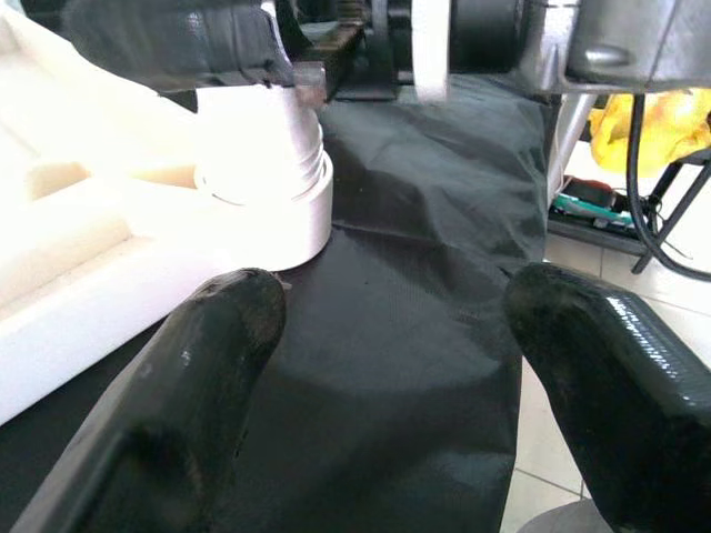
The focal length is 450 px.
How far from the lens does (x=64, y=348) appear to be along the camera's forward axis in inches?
5.92

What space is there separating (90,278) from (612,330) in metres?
0.153

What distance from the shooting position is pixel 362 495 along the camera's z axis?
0.135 metres

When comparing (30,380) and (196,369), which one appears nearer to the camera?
(196,369)

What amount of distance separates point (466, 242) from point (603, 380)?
0.467ft

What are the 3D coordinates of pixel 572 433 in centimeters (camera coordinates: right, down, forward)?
(3.6, 2.8, 7.6)

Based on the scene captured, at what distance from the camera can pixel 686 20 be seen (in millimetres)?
96

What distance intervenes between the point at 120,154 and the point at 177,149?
4.6 centimetres

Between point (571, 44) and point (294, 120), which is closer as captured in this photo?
point (571, 44)

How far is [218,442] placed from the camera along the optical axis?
0.065 m

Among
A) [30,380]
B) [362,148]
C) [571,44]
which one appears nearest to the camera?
[571,44]

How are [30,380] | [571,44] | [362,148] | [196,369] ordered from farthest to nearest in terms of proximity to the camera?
[362,148], [30,380], [571,44], [196,369]

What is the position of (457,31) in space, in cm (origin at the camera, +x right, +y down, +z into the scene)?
(2.5, -6.3, 11.9)

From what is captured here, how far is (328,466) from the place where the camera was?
0.141m

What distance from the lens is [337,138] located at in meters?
0.261

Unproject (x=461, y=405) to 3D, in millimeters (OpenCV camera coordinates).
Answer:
(34, 48, 155)

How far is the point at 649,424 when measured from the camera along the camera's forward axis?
2.35 inches

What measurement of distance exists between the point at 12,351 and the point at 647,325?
0.167 metres

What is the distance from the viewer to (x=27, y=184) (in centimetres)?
17.8

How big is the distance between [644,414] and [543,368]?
0.025 m

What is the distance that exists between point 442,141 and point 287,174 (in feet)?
0.401

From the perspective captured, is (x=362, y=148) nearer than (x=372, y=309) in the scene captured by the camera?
No

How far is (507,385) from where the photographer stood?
16.0 cm
